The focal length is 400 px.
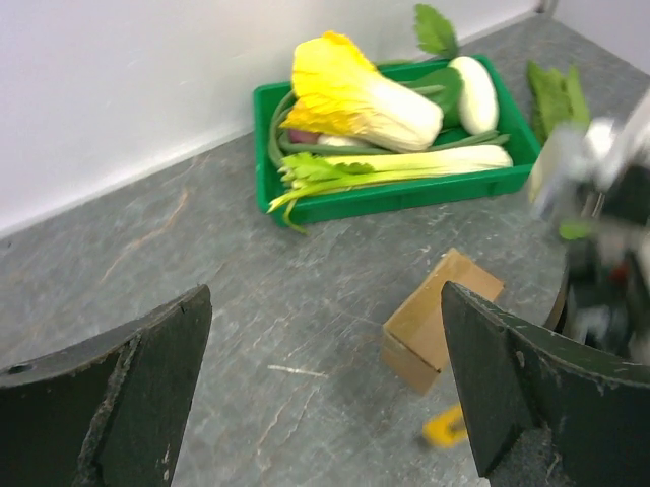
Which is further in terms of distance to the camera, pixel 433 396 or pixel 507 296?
pixel 507 296

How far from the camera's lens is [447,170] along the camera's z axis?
50.5cm

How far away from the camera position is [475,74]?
57.8 cm

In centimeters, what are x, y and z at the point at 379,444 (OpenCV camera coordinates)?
(4.9, 20.3, 40.1)

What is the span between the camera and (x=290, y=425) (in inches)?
16.39

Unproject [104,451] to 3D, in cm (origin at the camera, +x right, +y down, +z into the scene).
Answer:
(-4.5, 4.1, 7.9)

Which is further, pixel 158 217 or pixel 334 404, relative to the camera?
pixel 158 217

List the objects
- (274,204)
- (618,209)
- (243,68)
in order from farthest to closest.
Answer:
(243,68) > (274,204) > (618,209)

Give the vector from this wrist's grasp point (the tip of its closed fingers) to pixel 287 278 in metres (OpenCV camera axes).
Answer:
(-0.053, 0.024, 0.359)

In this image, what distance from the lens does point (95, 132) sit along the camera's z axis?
0.567m

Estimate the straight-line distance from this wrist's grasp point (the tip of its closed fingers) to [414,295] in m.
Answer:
0.238

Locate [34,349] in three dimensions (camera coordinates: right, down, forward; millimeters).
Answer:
(-365, 129, 483)

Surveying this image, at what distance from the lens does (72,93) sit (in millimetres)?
518

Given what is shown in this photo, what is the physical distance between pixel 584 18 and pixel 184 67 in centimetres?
73.5

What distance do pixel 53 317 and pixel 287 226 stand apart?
0.322 meters

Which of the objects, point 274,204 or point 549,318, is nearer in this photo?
point 549,318

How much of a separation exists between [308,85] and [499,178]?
261 mm

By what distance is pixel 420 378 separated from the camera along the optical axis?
0.382m

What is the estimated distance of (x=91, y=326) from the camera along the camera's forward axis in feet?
1.621

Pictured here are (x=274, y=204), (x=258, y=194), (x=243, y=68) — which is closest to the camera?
(x=274, y=204)

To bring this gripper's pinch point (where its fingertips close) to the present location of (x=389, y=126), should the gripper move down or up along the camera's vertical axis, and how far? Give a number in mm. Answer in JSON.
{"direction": "up", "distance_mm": 169}

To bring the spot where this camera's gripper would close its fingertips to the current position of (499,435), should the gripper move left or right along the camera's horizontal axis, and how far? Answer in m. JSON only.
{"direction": "right", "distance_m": 0.045}

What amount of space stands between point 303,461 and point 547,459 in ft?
1.221

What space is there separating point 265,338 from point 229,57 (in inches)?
16.10

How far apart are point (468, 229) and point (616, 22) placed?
526mm

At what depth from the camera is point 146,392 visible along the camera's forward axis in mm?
97

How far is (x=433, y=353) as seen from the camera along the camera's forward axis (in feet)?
1.127
